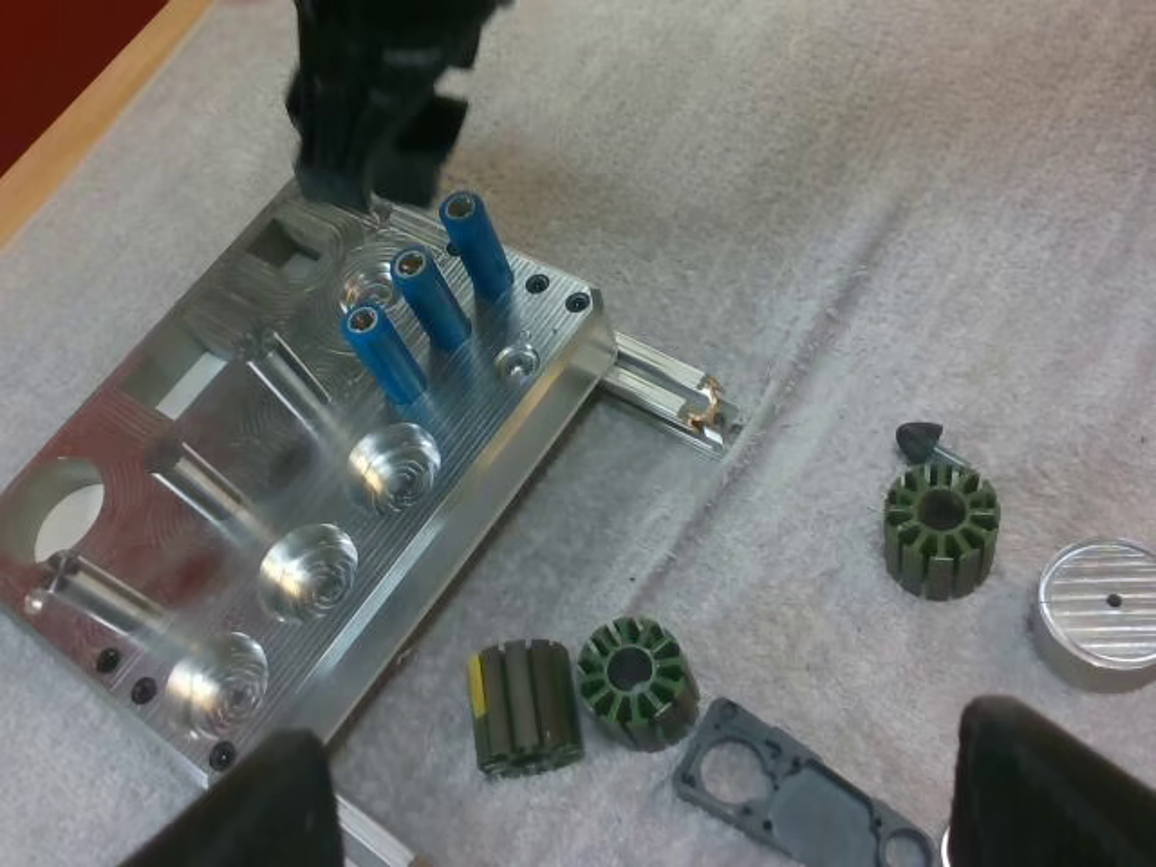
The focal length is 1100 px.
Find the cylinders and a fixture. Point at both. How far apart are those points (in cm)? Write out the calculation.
Cylinders: pixel (428, 300), depth ≈ 42.2 cm
Fixture: pixel (270, 524), depth ≈ 42.8 cm
Gap across the image ≈ 10.6 cm
Depth gap = 42.8 − 42.2 = 0.6 cm
Straight-line distance = √(gap across the image² + depth gap²) = √(10.6² + 0.6²) = 10.6 cm
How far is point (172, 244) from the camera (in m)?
0.586
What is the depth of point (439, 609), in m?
0.450
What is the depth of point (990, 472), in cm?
43.0
